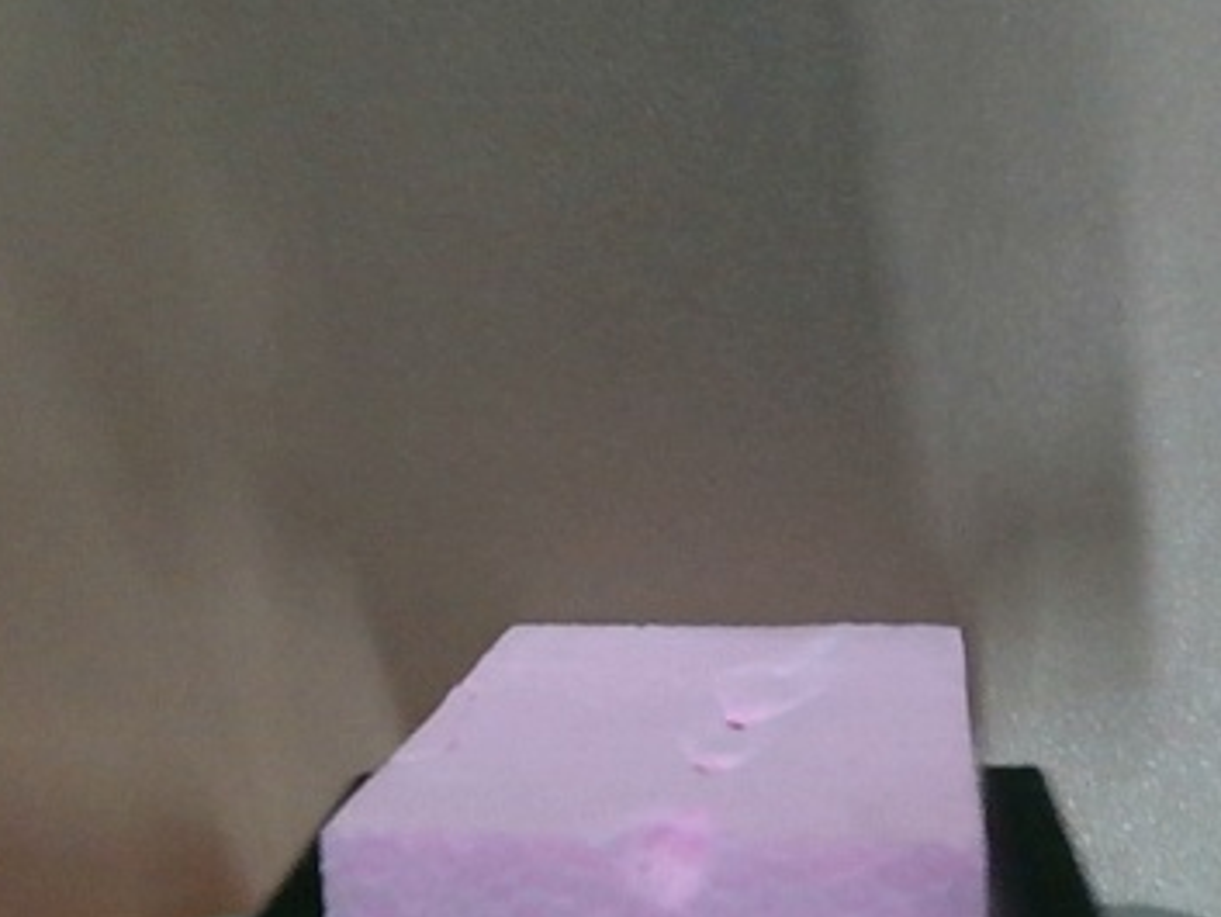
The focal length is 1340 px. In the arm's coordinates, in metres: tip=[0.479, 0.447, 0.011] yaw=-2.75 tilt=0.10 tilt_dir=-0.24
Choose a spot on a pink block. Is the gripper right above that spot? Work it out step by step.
Pink block: at (655, 894)
Going straight down, the gripper lands at: (702, 814)
Gap right in the picture: about 0.003 m
Gap up in the picture: about 0.014 m, after correcting for the viewing angle (in raw pixels, the point is below the landing spot)
Picture right, in the arm's axes = (cos(yaw), sin(yaw)) = (cos(-2.75), sin(-2.75)) = (-0.924, -0.382)
Picture up, in the arm's axes = (-sin(yaw), cos(yaw)) = (0.382, -0.924)
Move = gap right * picture right + gap up * picture up = 0.003 * (-0.924, -0.382) + 0.014 * (0.382, -0.924) = (0.003, -0.014) m
Goal = tip + move = (0.479, 0.447) + (0.003, -0.014) = (0.482, 0.433) m
Distance to move = sqrt(0.003^2 + (-0.014)^2) = 0.014 m
Lined up (within 0.02 m)? 0.014 < 0.02, so yes
